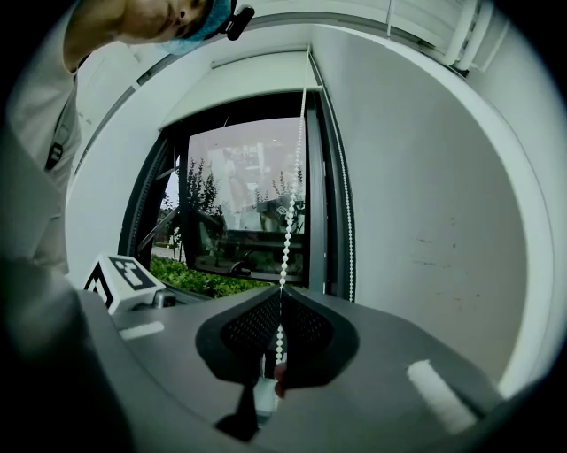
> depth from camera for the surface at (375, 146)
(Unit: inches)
6.0 inches
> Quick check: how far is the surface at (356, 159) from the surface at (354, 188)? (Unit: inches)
2.2 inches
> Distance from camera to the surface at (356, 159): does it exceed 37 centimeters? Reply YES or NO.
NO
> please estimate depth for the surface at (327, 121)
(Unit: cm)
30.5 centimeters
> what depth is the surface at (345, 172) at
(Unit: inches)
10.3 inches
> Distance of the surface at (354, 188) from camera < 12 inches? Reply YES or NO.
YES
